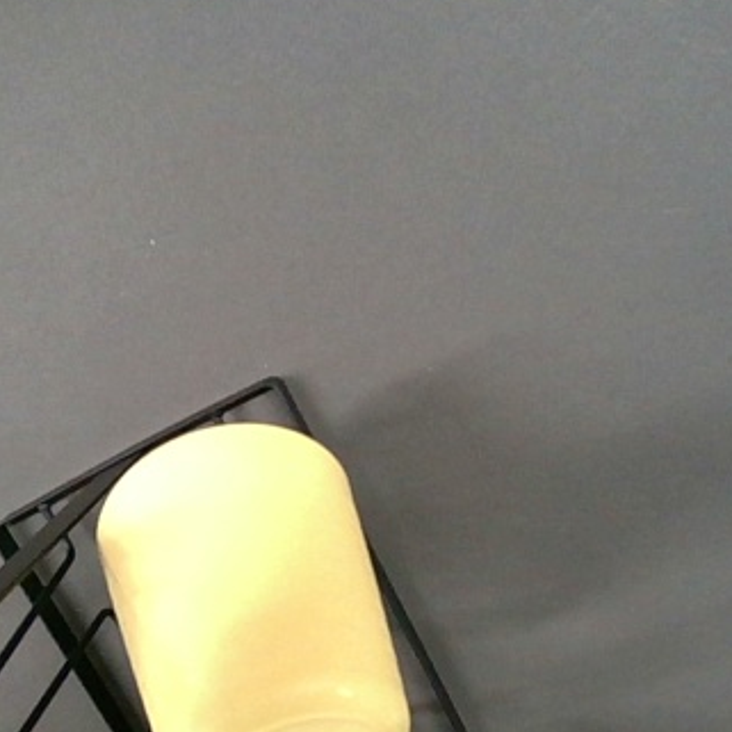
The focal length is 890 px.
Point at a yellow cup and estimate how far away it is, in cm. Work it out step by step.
Position in the image: (249, 621)
Opposite edges: (131, 662), (378, 591)
Apparent span = sqrt((378 - 131)^2 + (662 - 591)^2) = 257 px
Physical span ≈ 6.2 cm
Distance = focal length * physical span / apparent span = 890 * 6.2 / 257 = 21.5 cm
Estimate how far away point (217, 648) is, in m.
0.195
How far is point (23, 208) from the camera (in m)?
0.320
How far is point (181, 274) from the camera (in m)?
0.321
